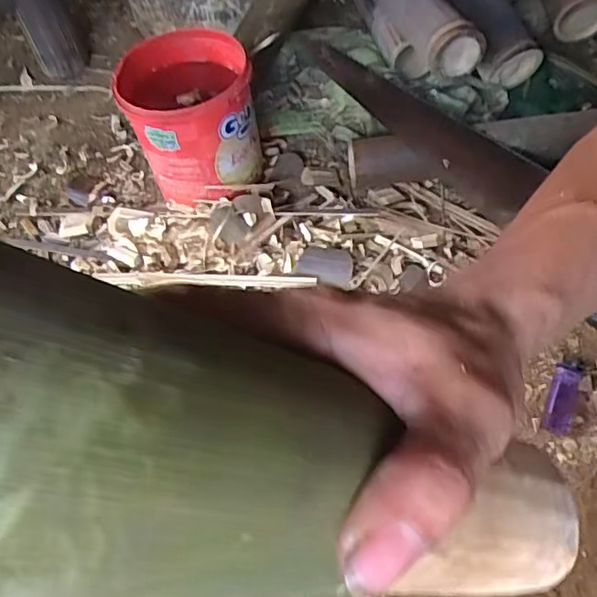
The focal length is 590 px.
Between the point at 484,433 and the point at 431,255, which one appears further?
the point at 431,255

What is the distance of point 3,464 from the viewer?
8.8 centimetres

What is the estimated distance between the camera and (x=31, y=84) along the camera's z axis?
820 millimetres

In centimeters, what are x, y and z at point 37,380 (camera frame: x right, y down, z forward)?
(-4.1, 1.3, 9.2)

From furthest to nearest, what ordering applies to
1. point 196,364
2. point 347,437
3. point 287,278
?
point 287,278 > point 347,437 > point 196,364

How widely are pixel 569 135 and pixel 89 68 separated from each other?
0.646m

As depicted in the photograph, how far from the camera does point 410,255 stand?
2.133 feet

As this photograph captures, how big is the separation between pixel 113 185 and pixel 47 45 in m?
0.237

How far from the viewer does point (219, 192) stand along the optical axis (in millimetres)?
656

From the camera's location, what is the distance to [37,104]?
801 mm

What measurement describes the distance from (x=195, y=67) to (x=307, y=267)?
0.258 meters

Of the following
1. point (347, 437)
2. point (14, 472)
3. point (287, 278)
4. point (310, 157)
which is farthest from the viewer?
point (310, 157)

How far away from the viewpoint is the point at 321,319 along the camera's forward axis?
17.3cm

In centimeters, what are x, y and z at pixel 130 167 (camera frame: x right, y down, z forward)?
(-20.9, -16.3, 72.8)

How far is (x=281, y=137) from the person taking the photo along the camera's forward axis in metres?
0.738

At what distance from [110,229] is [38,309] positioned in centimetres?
60.0

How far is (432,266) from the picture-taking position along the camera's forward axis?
644 millimetres

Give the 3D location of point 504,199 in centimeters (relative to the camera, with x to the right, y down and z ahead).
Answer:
(22.7, -10.9, 64.4)

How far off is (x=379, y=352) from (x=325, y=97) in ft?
2.172

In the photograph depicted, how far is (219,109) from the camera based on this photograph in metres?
0.575

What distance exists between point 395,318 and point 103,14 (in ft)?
2.839

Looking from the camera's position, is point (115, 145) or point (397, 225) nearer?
point (397, 225)

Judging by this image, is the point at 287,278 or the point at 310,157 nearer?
the point at 287,278
